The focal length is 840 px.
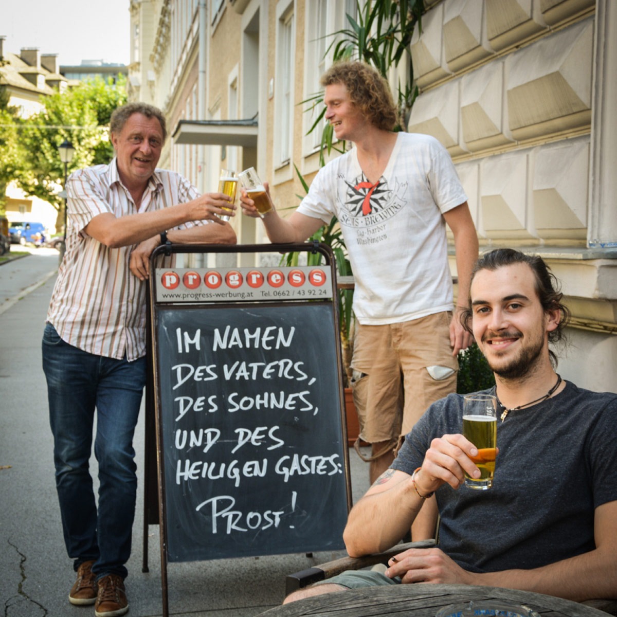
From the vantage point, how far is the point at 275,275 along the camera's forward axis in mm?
3623

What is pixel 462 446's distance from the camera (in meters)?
1.85

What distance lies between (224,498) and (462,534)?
1.48 metres

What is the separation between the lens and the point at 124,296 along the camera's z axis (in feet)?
11.7

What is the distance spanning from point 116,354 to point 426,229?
4.55 feet

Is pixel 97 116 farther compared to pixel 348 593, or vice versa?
pixel 97 116

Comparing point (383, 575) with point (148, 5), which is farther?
point (148, 5)

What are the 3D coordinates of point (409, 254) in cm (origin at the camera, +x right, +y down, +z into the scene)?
(42, -22, 345)

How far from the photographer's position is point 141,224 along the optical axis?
11.1ft

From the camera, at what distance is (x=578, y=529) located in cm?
206

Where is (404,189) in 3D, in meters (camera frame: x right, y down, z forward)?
(0.39, -0.49, 3.44)

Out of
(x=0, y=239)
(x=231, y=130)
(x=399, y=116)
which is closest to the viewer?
(x=399, y=116)

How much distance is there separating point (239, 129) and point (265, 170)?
1162 mm

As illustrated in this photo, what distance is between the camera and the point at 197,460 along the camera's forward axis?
135 inches

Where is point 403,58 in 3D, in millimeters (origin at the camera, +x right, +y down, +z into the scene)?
(689, -1816, 6090)

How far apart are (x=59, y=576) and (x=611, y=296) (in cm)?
276

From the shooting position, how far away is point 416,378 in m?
3.50

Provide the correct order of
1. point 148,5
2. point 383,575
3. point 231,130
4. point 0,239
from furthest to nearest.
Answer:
point 148,5 > point 0,239 > point 231,130 > point 383,575

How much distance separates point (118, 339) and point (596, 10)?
8.15ft

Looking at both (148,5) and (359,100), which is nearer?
(359,100)

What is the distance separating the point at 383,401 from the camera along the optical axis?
366cm

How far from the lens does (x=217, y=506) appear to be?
342 cm

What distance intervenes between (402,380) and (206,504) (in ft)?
3.32
